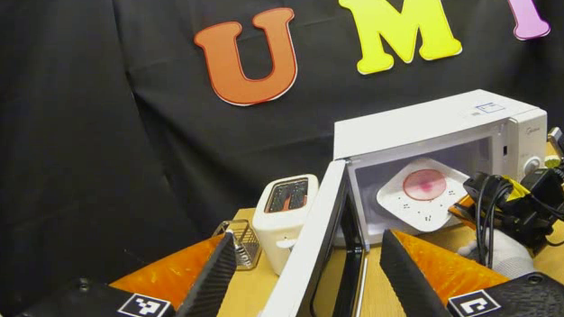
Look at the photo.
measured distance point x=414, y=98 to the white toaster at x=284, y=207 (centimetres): 55.2
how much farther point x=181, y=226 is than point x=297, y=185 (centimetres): 33.5
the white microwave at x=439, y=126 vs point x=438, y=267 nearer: point x=438, y=267
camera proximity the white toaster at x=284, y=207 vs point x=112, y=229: white toaster at x=284, y=207
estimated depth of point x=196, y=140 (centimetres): 86.7
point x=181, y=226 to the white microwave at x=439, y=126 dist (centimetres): 84.6
